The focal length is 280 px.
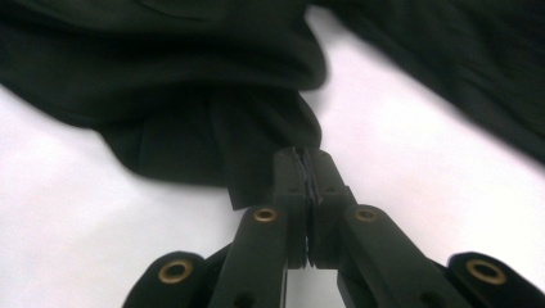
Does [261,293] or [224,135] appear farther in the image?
[224,135]

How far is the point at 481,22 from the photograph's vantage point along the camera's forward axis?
0.19m

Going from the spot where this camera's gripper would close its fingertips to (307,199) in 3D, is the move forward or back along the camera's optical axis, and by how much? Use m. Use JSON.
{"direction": "back", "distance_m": 0.032}

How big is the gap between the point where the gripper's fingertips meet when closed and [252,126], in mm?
26

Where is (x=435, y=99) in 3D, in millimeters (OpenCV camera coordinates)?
(95, -32, 162)

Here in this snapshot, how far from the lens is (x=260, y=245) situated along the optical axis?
0.06 m

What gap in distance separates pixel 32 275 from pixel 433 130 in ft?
0.62

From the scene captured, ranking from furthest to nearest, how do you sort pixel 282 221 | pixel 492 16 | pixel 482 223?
pixel 492 16 → pixel 482 223 → pixel 282 221

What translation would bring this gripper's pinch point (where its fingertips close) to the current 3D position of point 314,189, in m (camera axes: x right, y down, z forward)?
(0.002, 0.003, -0.033)

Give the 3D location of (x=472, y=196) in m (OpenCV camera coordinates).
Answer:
(0.103, 0.022, 0.142)

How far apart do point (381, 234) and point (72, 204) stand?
0.11m

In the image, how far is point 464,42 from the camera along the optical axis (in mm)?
177

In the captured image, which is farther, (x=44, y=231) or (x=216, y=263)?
(x=44, y=231)

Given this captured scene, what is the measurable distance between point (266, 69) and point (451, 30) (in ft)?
0.47

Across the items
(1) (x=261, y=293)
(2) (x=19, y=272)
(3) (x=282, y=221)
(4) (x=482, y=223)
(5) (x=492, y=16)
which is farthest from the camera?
(5) (x=492, y=16)

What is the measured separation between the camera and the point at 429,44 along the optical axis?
0.17 meters

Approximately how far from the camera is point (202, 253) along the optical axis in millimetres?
107

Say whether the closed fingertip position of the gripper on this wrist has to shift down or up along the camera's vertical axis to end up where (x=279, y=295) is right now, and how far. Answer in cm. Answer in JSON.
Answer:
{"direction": "down", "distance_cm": 1.8}

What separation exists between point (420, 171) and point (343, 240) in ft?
0.30

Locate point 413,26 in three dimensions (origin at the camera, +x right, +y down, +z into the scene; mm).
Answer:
(87, -80, 172)

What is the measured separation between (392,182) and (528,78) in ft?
0.43

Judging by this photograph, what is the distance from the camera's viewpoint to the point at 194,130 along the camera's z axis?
101mm

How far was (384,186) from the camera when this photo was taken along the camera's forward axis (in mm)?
135

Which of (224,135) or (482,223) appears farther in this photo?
(482,223)

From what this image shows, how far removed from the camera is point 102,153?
10.3 centimetres

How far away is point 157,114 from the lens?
0.10m

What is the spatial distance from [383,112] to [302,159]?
78mm
